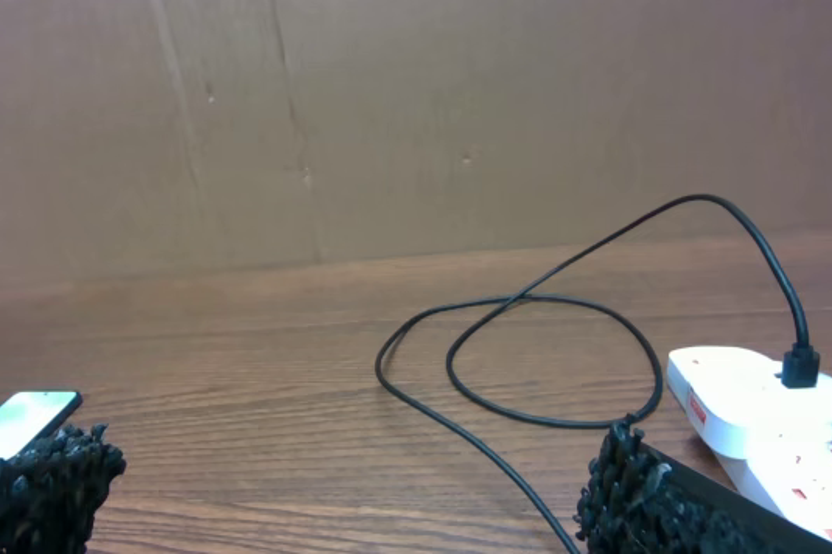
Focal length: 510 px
- If the camera panned right, would the plug's distance from the centre of the view grow?
- no
- To push the phone closer to the plug, which way in the camera image should the gripper shove it, left or right?
- right
- Holding the gripper still, which way must the phone be shifted, left or right as the camera sees it, to end up at the gripper?
- right
- Which of the phone or the plug would a ball rolled straight from the camera at constant speed hit first, if aimed at each in turn?
- the plug
